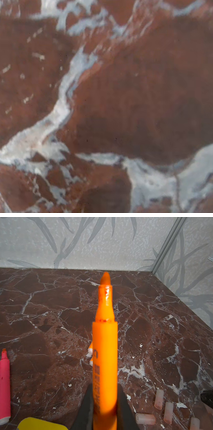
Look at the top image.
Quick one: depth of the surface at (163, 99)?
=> approximately 0.14 meters
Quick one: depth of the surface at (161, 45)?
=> approximately 0.14 meters
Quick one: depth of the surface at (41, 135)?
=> approximately 0.13 meters
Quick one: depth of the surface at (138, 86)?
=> approximately 0.14 meters
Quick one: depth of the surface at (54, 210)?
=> approximately 0.13 meters
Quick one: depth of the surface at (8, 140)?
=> approximately 0.13 meters
